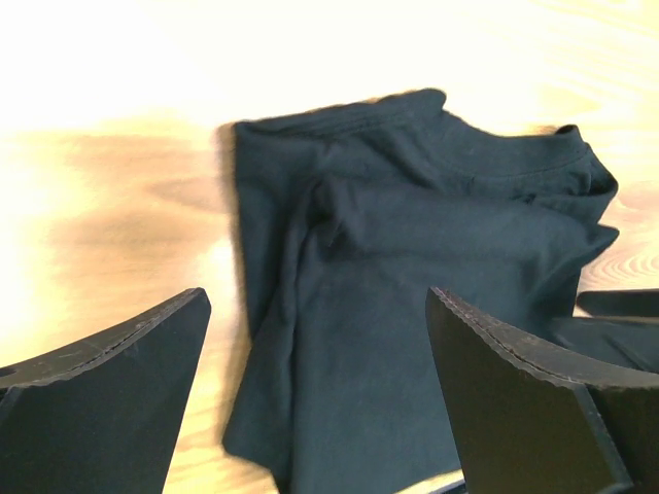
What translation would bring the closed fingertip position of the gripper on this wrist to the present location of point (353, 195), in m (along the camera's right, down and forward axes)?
(0.017, -0.047, 0.064)

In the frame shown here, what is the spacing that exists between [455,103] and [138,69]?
0.569 ft

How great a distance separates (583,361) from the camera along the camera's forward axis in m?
0.08

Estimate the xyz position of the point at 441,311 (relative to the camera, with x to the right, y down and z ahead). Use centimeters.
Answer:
(3.6, 1.9, 13.4)

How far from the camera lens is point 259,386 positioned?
22.1 centimetres

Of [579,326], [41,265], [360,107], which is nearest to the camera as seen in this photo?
[41,265]

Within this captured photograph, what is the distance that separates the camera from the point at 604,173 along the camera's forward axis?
31.4 centimetres

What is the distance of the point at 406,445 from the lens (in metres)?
0.27

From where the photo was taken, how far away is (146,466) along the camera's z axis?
10.2cm

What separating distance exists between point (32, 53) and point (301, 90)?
0.11 metres

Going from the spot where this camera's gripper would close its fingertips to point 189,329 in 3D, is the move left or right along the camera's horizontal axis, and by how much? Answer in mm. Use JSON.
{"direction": "left", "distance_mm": 41}

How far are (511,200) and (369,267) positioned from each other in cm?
12.1

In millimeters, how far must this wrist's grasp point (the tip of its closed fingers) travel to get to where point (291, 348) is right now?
87

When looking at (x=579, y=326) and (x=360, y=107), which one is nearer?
(x=360, y=107)

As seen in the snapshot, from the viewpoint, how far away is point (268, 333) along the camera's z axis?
217 mm

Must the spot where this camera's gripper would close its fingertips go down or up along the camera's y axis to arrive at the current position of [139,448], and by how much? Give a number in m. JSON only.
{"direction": "down", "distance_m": 0.032}

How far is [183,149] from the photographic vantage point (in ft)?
0.59

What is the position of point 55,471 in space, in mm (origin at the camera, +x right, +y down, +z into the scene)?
(-49, 39, 71)

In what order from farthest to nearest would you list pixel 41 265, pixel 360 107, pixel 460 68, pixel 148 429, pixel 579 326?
pixel 579 326 → pixel 460 68 → pixel 360 107 → pixel 41 265 → pixel 148 429

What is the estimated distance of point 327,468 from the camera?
243 millimetres

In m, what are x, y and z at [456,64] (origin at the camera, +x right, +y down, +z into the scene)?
(0.073, -0.111, 0.235)

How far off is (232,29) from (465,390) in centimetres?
17.1

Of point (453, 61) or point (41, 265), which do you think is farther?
point (453, 61)

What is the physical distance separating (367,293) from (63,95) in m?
0.17

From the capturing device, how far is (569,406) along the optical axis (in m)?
0.06

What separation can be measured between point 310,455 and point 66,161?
197 millimetres

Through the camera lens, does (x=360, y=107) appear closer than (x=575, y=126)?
Yes
